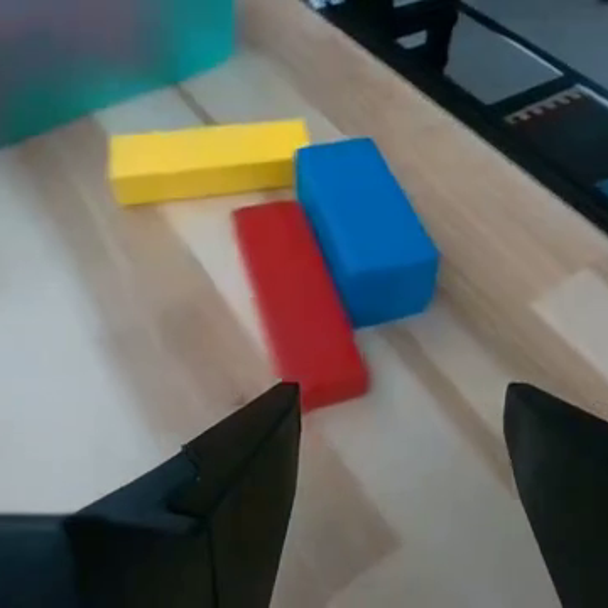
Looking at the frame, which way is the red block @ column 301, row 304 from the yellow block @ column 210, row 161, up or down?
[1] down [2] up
1
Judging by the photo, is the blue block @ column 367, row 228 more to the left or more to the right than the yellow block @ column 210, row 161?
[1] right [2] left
1
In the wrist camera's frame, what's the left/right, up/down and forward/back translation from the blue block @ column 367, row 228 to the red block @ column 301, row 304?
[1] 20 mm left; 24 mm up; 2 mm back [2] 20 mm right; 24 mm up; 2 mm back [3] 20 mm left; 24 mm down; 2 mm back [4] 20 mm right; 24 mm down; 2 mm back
3
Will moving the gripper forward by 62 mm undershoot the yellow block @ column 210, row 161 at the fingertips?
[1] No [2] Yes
2
